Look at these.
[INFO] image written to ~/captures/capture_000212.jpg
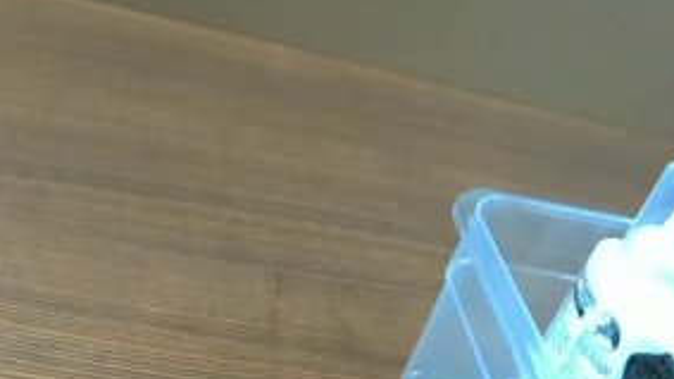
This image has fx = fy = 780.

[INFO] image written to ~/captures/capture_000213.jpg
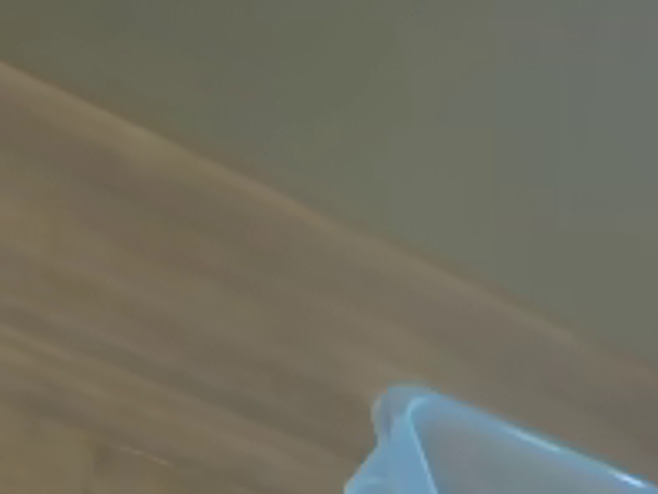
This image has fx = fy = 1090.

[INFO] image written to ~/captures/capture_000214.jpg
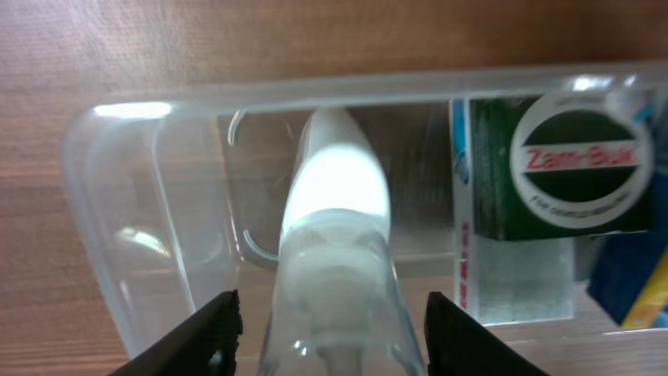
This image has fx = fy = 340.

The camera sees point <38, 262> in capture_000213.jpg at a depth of 45.3 cm.
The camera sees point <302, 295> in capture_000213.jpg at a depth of 57.3 cm.
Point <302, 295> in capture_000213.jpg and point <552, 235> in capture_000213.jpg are 19.8 cm apart.
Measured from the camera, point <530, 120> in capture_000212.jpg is 66.5 cm away.
